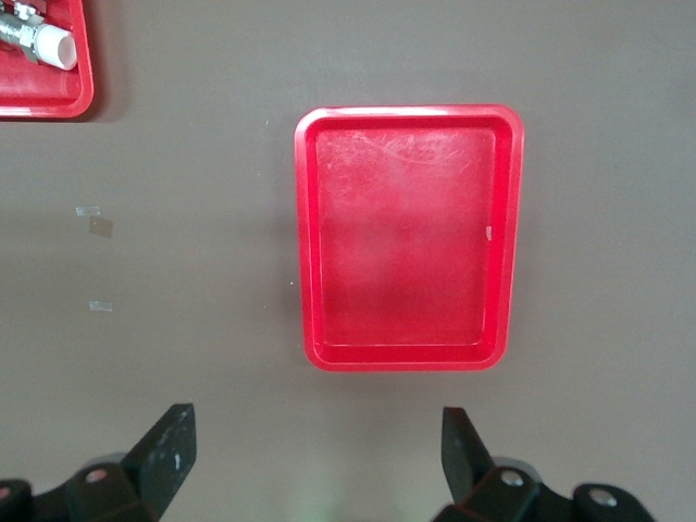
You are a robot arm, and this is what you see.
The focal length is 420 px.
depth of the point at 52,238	55.4 cm.
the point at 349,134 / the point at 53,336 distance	50.1 cm.
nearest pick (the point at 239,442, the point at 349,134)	The point at 349,134.
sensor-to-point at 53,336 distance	59.1 cm.
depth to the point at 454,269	54.9 cm.
